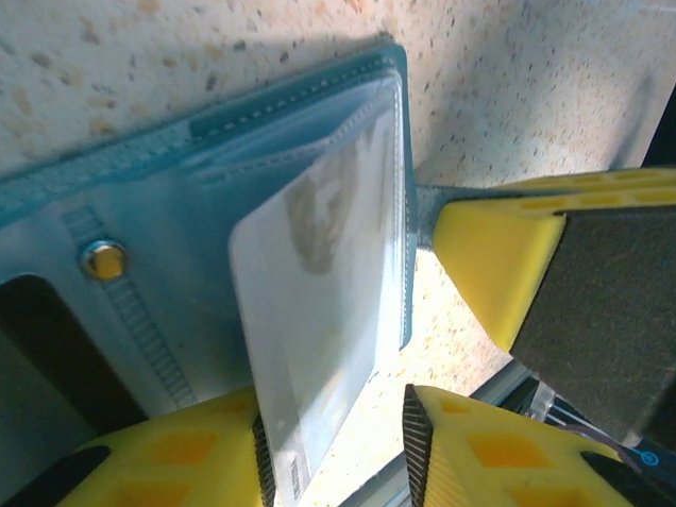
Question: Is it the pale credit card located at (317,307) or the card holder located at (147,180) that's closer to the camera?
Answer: The card holder is nearer the lens.

